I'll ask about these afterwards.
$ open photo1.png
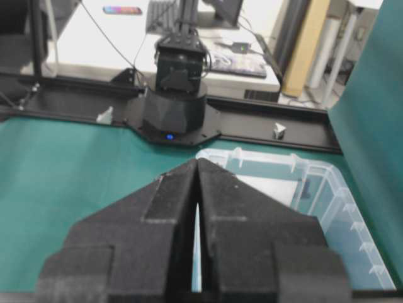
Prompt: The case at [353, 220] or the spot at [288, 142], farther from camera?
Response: the spot at [288, 142]

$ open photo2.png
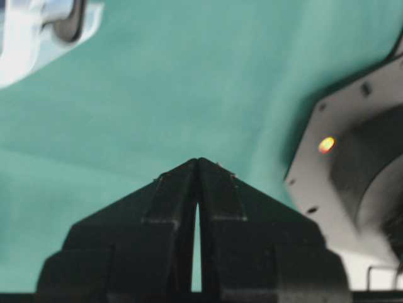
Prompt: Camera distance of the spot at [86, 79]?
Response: 0.393 meters

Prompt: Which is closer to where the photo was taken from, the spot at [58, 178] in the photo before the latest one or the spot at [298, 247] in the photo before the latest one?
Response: the spot at [298, 247] in the photo before the latest one

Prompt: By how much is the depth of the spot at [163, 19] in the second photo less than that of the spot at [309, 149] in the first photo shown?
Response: 0.474 meters

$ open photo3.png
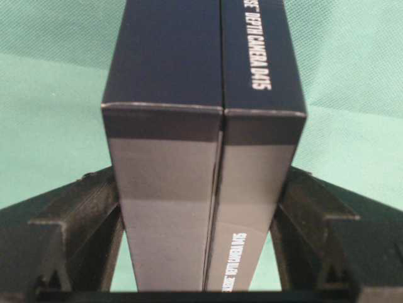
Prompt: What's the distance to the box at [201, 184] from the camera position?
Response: 0.111 meters

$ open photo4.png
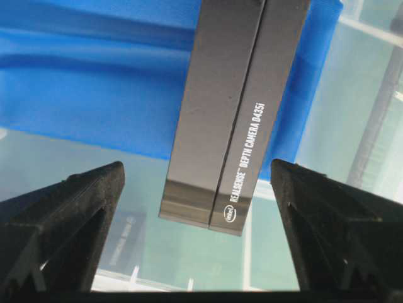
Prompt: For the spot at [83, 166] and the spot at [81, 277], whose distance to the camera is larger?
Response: the spot at [83, 166]

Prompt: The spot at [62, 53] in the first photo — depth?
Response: 1.089 meters

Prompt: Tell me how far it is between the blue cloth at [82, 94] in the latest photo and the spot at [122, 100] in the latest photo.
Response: 0.031 meters

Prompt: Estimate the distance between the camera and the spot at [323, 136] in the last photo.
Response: 0.333 meters

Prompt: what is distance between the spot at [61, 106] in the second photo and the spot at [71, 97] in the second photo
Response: 0.013 meters

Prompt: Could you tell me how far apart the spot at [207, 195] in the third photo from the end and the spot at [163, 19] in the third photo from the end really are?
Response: 0.290 meters

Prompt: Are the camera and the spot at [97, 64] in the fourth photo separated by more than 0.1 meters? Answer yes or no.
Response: yes

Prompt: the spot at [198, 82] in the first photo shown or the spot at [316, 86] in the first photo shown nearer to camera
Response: the spot at [198, 82] in the first photo shown

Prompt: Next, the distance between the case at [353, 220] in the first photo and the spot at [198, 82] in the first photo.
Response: 0.408 meters

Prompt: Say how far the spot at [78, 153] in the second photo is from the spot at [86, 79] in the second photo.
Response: 0.079 meters

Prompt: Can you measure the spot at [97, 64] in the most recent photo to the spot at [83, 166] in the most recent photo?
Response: 0.080 meters

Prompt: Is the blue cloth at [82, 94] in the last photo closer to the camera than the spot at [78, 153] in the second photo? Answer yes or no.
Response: yes

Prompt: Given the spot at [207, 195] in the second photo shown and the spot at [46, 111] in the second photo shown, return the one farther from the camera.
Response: the spot at [46, 111] in the second photo shown

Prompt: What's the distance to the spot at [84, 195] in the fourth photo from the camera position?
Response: 0.116 meters

